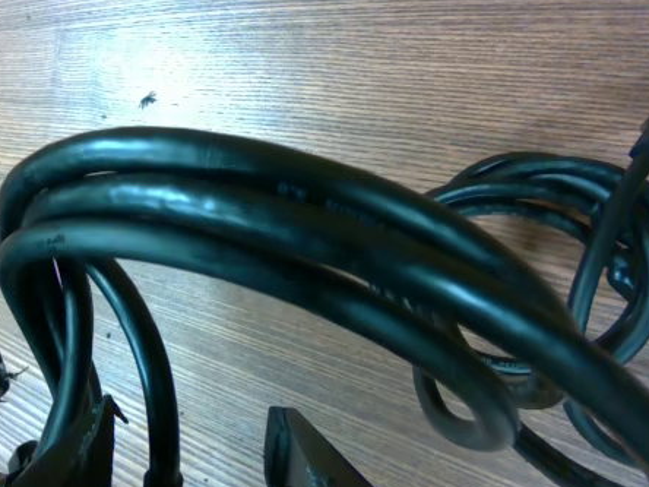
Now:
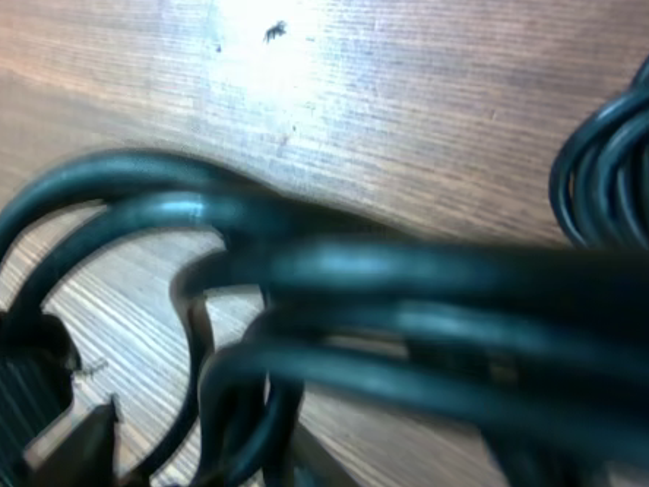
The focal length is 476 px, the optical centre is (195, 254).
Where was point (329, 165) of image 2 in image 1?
hidden
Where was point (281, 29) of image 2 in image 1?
[152, 98]
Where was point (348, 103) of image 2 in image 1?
hidden
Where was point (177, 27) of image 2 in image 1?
[68, 99]
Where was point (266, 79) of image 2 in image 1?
hidden
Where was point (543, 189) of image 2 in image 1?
hidden
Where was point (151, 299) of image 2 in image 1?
hidden
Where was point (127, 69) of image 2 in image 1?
[27, 137]
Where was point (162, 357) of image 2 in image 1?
hidden
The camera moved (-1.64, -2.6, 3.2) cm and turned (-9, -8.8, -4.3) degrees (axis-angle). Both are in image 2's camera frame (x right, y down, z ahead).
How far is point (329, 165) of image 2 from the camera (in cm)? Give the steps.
Match in image 1: hidden, so can't triangulate
Depth by eye ≈ 22.3 cm
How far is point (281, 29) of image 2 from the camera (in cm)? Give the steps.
Match in image 1: (152, 98)
Lens distortion: small
Corrected for the turn = (152, 98) rotated by (9, 8.8, 4.3) degrees = (240, 10)
Disparity in x = 240 - 281 = -41 px
Pixels from centre = 240 - 195 = 45 px
Depth = (focal length × move right - pixels from centre × move ahead) / disparity = (476 × (-1.64) - 45 × 3.2) / (-41) = (-780.64 - 144) / (-41) = -924.64 / (-41) = 22.6 cm
